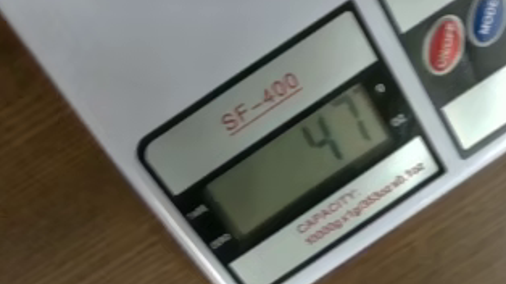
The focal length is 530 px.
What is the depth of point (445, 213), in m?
0.172
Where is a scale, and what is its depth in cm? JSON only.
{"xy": [306, 47], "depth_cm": 13.5}
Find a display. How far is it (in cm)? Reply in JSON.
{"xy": [342, 133], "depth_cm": 14.3}
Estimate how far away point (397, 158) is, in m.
0.149
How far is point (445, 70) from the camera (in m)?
0.144
